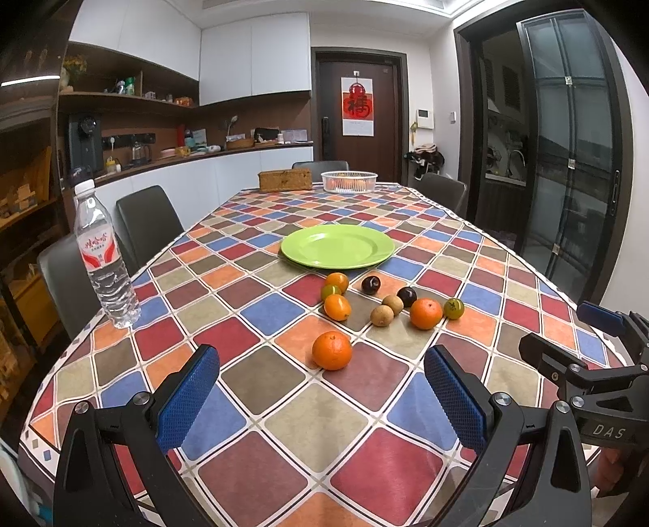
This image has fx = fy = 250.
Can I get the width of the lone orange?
4.0 cm.
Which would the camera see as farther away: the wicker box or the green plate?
The wicker box.
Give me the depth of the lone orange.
23.0 cm.
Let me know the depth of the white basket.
101.2 cm.
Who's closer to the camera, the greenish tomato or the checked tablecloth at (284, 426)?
The checked tablecloth.
